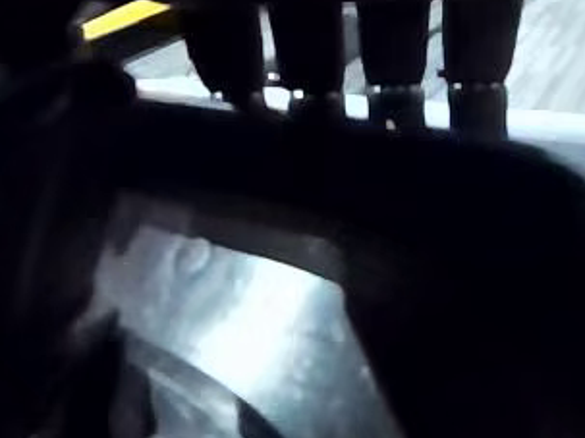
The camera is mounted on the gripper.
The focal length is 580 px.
Query: distance from camera to the spot at [572, 172], in inches? No need to be exact.
Result: 4 in.
Query: How far do you reckon the spot at [572, 172] is from the spot at [319, 327], in inches? No need to be exact.
Result: 2 in.
Query: Give me the range from the camera to the spot at [325, 394]. Report lengths in inches. No need to be exact.
Result: 4 in.
Query: Tell me if the spot at [348, 394] is beyond 8.3 in from the camera.
Result: No.
Query: Estimate depth: the spot at [319, 327]. Report lengths in inches. No need to be exact.
Result: 4 in.
Query: Work out how far the spot at [139, 348] is from the camera's viewpoint. Report lengths in inches. No need to be exact.
Result: 4 in.
